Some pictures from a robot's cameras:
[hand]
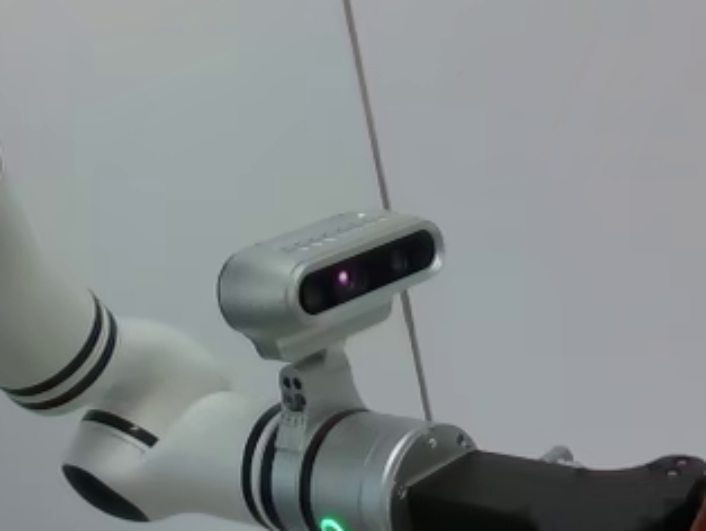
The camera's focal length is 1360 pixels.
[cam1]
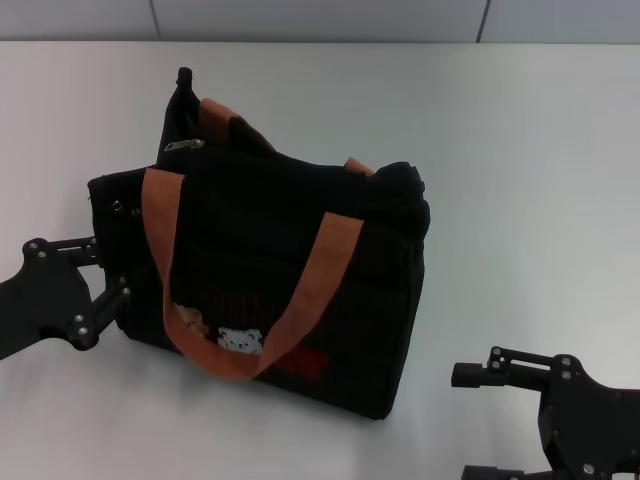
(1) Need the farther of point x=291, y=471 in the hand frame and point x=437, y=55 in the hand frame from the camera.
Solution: point x=437, y=55 in the hand frame
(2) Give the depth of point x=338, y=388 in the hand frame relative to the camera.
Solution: approx. 580 mm
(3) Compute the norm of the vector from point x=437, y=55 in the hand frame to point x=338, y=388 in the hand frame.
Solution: approx. 343 mm
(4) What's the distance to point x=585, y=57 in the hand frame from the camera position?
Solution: approx. 884 mm
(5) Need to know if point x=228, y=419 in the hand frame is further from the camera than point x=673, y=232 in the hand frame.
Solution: no
